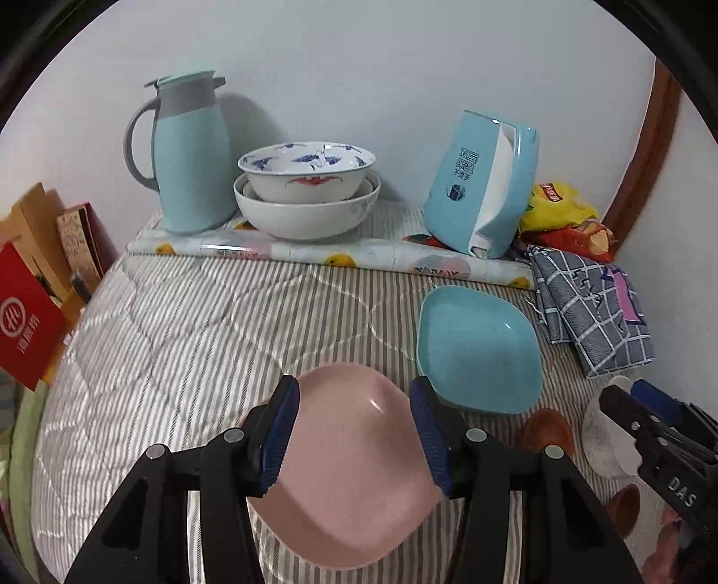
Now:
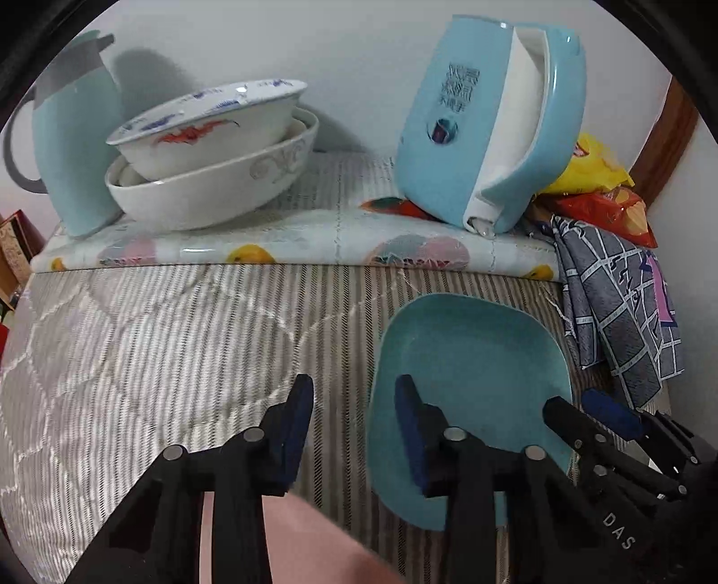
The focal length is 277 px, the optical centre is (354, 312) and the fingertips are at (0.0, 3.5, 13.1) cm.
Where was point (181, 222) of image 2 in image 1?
[292, 234]
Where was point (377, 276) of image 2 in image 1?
[415, 279]
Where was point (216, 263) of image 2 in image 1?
[314, 263]
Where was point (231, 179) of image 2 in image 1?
[337, 213]
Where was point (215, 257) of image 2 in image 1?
[316, 259]
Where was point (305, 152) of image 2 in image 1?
[374, 202]
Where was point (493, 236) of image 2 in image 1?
[486, 258]
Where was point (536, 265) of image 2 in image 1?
[516, 276]
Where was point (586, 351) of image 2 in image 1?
[554, 331]
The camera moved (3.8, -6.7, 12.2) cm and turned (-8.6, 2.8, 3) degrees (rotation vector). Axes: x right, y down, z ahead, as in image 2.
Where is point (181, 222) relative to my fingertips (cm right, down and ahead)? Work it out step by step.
In image 1: (292, 234)
Lens distortion: too large to triangulate
Depth ~ 16.1 cm
Right of the camera ~ -12.3 cm
Down from the camera ~ -6.4 cm
Offset = (right, down, depth) - fingertips = (-12.3, -6.4, 16.1) - (0.0, 3.5, 13.1) = (-12.3, -9.9, 3.0) cm
If I closed now, would that point be between the fingertips? no
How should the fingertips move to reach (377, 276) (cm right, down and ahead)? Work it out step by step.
In image 1: (415, 279)
Lens distortion: small
With the camera's turn undone = (415, 279) rotated by (8.6, -2.8, -3) degrees = (400, 233)
Shift in y = 233 - 276 = -43 px
Pixels from centre = 233 - 312 = -79 px
Depth = (focal length * move down - pixels from centre * move ahead) / shift = (277 * (-6.7) - (-79) * 12.2) / (-43) = (-1855.9 - (-963.8)) / (-43) = -892.1 / (-43) = 20.7 cm
Right of the camera = (x - centre x) * depth / focal length = (377 - 354) * 20.7 / 277 = 1.7 cm
Down from the camera = (y - centre y) * depth / focal length = (276 - 312) * 20.7 / 277 = -2.7 cm
Offset = (right, down, depth) - fingertips = (1.7, -2.7, 20.7) - (0.0, 3.5, 13.1) = (1.7, -6.2, 7.6) cm
If I closed now, would that point be between the fingertips? no
